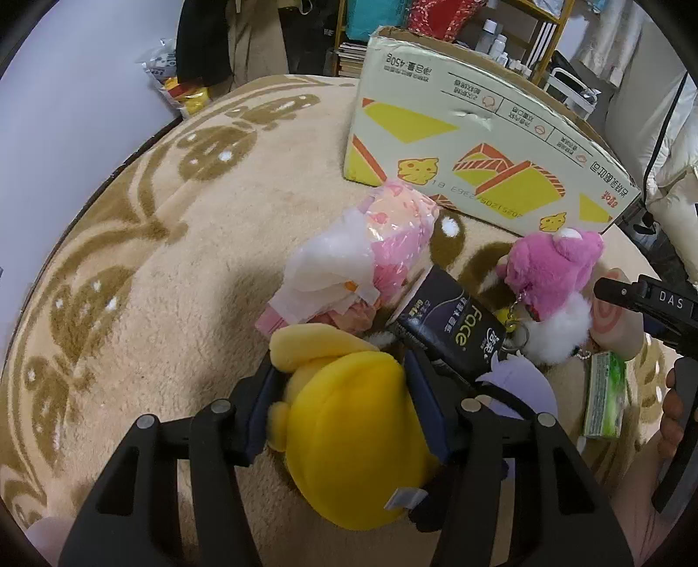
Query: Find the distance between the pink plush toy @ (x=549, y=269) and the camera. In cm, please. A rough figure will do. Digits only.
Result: 12
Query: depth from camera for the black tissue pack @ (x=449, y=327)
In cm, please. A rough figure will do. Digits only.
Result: 13
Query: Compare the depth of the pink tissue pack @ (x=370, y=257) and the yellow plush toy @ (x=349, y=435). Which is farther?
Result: pink tissue pack
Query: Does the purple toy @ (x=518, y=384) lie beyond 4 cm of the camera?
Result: Yep
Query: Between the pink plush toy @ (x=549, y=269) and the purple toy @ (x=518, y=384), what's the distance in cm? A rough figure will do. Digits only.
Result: 7
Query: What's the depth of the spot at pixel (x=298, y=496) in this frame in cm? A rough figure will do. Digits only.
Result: 11
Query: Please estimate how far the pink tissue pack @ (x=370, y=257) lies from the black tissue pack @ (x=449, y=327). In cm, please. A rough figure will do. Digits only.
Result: 6
